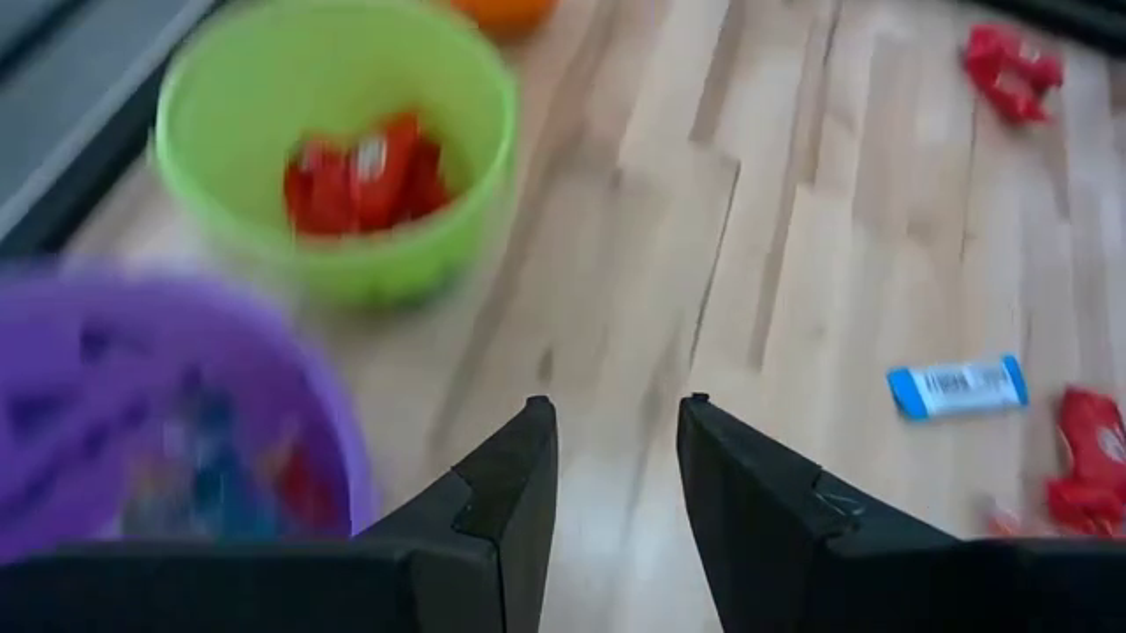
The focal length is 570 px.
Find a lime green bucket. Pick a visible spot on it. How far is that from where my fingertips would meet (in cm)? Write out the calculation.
Where the fingertips would meet: pixel (621, 422), depth ≈ 11.0 cm
Lime green bucket: pixel (299, 67), depth ≈ 29.0 cm
Forward = object depth - fingertip depth = 29.0 - 11.0 = 18.0 cm
Right of the fingertips ≈ -14.8 cm
Down from the fingertips ≈ -15.0 cm
Straight-line distance = sqrt(forward^2 + right^2 + down^2) = sqrt(18.0^2 + (-14.8)^2 + (-15.0)^2) = 27.7 cm
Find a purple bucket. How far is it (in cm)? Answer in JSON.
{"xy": [108, 333], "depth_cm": 21.3}
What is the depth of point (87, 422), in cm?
24.4
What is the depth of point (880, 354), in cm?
37.3
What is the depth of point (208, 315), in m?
0.21
